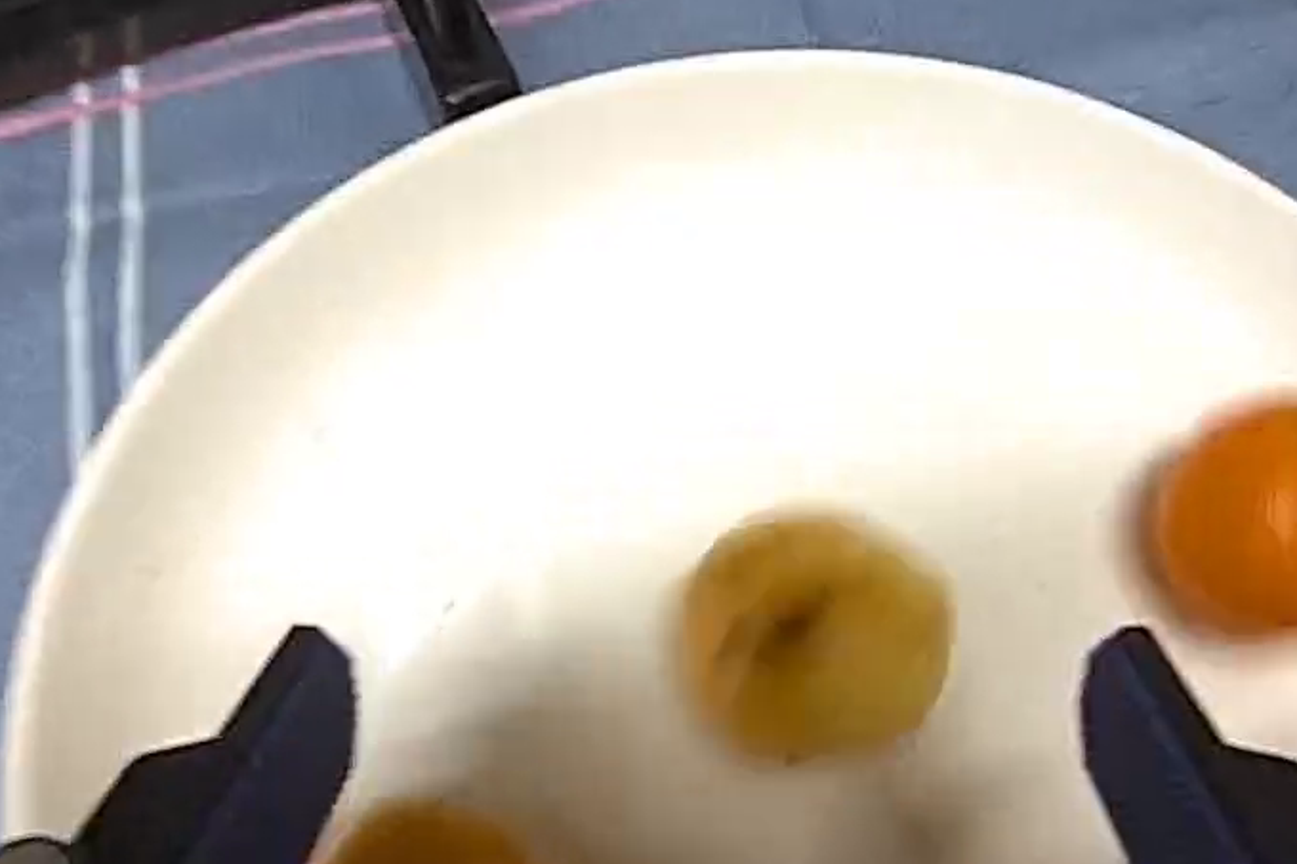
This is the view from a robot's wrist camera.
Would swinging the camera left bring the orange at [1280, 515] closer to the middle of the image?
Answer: no
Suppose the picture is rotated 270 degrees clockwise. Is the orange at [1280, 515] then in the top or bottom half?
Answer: top
